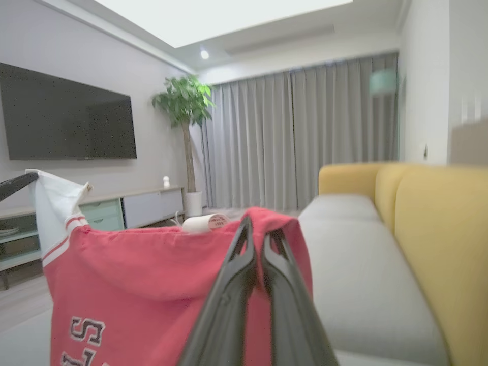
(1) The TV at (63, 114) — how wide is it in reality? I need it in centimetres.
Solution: 71.3
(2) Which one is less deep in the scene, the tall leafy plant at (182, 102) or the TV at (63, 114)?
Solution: TV
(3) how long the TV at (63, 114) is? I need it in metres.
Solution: 1.178
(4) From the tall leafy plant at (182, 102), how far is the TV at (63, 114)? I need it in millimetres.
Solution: 1467
